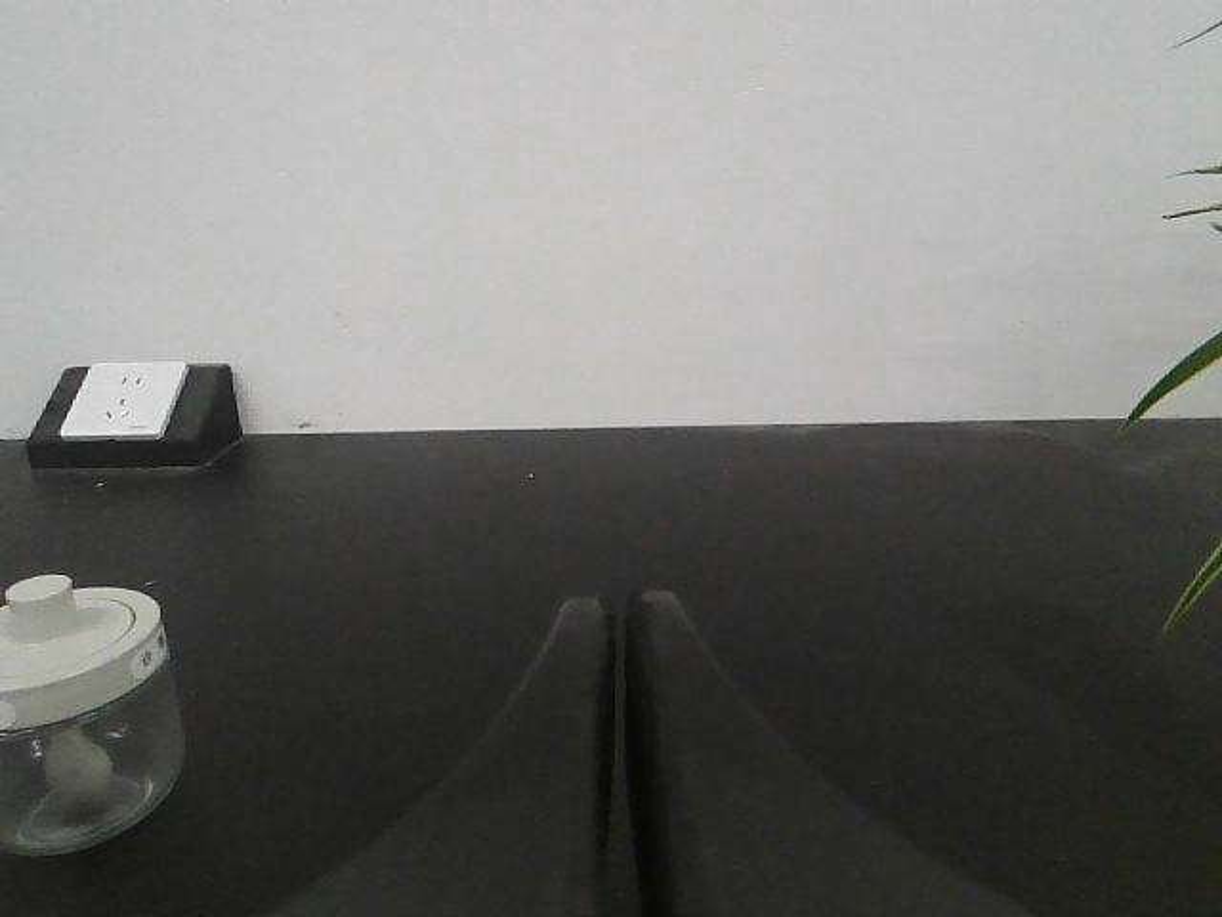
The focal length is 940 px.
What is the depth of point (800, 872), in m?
0.063
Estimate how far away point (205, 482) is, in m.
0.776
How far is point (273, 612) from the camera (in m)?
0.561
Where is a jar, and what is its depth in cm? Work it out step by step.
Pixel: (90, 726)
Edges: (91, 589), (91, 845)
Size in the image = 845 - 589 = 256 px
Real size ≈ 10.3 cm
Depth = focal length * real size / size in the image = 940 * 10.3 / 256 = 37.8 cm
